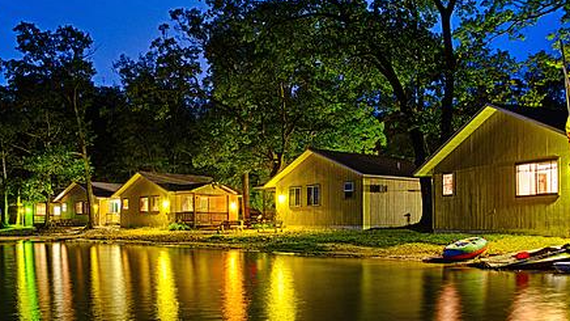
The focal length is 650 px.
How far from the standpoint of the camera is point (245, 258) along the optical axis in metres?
26.2

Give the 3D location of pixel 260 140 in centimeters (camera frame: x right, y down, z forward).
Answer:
(-191, -148, 4941)

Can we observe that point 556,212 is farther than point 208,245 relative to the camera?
No

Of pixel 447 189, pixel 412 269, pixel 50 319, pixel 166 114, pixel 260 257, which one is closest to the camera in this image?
pixel 50 319

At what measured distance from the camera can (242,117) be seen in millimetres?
48794

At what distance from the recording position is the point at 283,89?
48.8m

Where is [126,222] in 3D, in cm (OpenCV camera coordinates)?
(-1568, 605, 6299)

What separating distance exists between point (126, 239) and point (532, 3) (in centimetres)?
2900

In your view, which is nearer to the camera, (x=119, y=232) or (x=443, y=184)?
(x=443, y=184)

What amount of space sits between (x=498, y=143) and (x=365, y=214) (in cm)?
1171

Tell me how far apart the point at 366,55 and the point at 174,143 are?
46.8 m

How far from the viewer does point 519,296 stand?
45.7 ft

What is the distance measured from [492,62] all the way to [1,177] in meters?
55.1

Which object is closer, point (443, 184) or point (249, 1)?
point (443, 184)

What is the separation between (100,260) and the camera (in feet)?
84.7

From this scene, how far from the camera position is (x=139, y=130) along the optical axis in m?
73.8

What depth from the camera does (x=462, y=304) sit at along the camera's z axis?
12.7m

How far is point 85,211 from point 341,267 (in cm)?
5149

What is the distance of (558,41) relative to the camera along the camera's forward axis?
90.4 feet

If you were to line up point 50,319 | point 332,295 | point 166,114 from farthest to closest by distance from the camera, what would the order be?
point 166,114, point 332,295, point 50,319

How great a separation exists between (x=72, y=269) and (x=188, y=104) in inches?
1877

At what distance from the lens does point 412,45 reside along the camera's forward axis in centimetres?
3176

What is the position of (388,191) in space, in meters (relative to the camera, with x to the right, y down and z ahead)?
(6.49, 2.00, 41.81)
